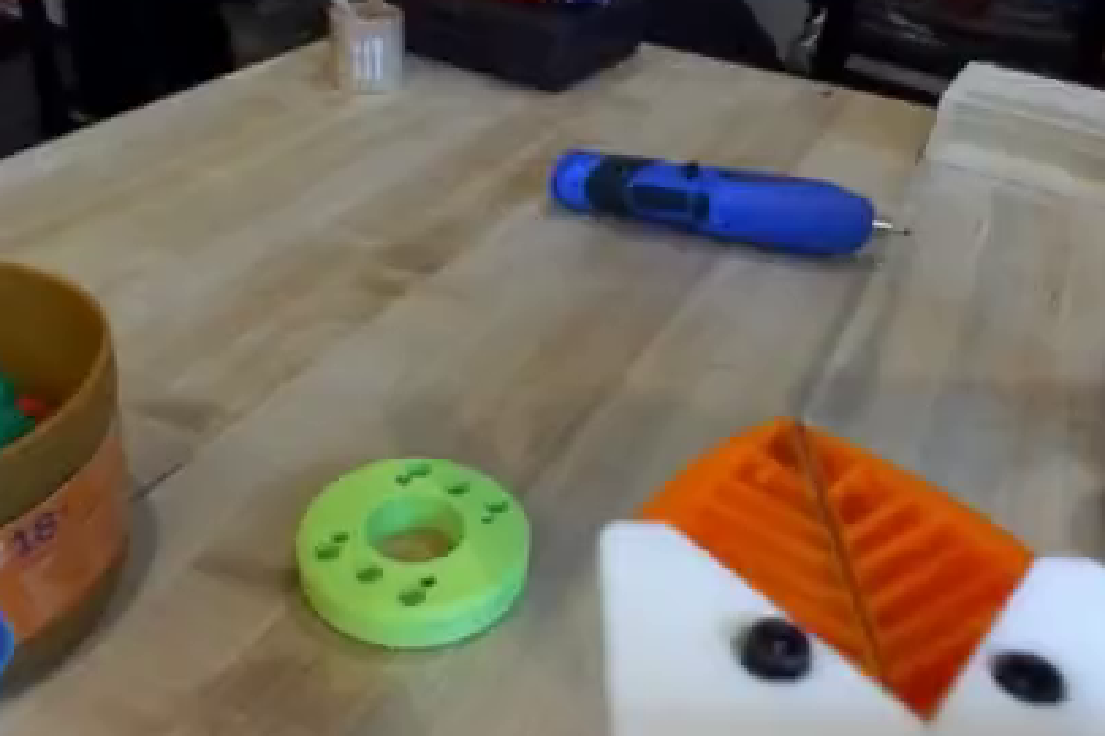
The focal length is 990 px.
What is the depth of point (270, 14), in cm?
239.7
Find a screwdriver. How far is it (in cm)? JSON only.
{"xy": [802, 215], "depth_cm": 61.8}
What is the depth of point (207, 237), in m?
0.599
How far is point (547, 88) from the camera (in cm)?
84.9
